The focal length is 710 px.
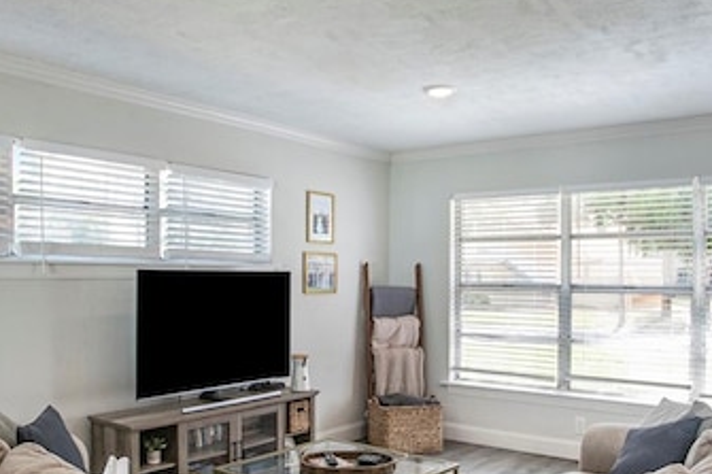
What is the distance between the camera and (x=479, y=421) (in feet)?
19.6

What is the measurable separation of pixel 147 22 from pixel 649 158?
377 centimetres

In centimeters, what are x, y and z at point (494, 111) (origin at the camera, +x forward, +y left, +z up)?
(497, -94, 85)

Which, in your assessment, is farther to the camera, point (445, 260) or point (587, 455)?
point (445, 260)

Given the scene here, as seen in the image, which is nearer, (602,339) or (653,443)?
(653,443)

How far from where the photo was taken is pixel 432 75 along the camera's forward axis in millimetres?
4067

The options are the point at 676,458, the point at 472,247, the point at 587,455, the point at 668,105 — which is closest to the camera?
the point at 676,458

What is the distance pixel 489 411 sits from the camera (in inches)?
234

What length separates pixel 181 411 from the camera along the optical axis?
166 inches

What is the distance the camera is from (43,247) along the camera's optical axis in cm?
390

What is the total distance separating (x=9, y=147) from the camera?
12.5 feet

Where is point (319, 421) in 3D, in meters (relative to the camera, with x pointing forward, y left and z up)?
(5.67, 0.30, -1.50)

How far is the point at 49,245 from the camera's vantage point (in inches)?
155

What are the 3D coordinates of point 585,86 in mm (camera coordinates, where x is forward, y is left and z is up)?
(4317, -1354, 884)

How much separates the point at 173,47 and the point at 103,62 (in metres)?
0.52

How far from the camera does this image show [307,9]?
10.2 feet

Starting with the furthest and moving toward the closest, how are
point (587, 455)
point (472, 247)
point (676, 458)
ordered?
1. point (472, 247)
2. point (587, 455)
3. point (676, 458)

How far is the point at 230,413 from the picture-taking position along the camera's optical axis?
4.38 meters

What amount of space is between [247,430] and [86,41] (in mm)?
2639

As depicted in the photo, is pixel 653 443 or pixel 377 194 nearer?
pixel 653 443

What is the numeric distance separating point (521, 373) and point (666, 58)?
2.94 metres

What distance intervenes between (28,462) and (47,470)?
10 cm

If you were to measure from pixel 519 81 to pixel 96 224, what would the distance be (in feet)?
8.58
